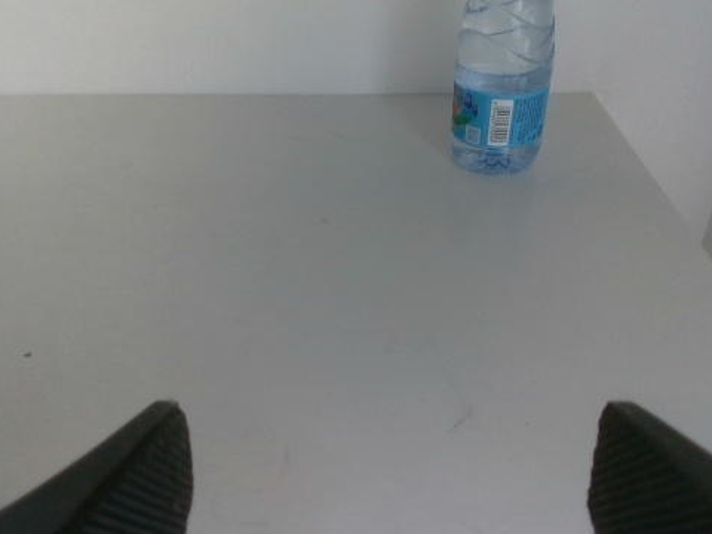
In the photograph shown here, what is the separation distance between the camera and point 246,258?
409 millimetres

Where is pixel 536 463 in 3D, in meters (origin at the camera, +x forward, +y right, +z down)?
(0.286, 0.077, 0.084)

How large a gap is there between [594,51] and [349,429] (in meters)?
0.43

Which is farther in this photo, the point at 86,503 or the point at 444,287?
the point at 444,287

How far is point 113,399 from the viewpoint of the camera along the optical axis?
1.035ft

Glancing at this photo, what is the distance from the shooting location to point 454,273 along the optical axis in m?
0.40

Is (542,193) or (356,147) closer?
(542,193)

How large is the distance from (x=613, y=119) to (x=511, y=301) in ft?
1.04

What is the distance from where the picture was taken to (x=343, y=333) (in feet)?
1.16

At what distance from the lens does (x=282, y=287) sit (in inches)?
15.19

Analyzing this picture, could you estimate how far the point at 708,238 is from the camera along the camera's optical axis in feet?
2.18

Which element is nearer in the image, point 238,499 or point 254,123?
point 238,499

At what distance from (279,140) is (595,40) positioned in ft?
0.92

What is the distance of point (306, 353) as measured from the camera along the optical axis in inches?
13.44

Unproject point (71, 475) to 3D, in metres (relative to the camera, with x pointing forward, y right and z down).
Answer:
(0.088, -0.037, 0.027)

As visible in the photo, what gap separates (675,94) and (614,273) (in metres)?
0.28

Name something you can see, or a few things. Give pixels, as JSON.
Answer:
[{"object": "water bottle", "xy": [505, 89]}]

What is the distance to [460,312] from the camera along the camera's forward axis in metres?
0.37
